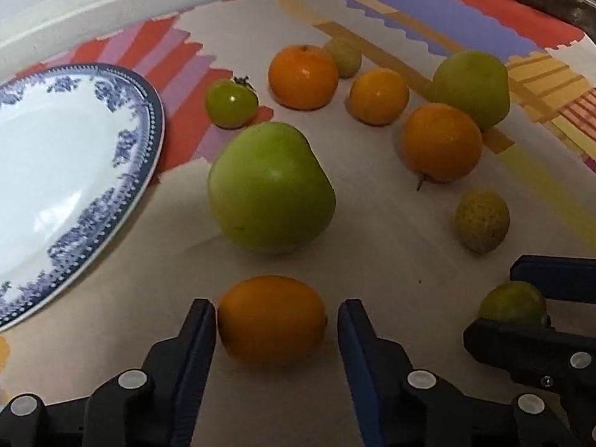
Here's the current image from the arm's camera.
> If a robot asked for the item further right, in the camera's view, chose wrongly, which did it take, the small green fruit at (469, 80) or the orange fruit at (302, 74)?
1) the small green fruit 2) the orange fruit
2
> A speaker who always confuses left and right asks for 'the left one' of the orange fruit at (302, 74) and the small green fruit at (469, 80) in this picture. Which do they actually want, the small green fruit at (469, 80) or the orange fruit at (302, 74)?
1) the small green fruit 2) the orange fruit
1
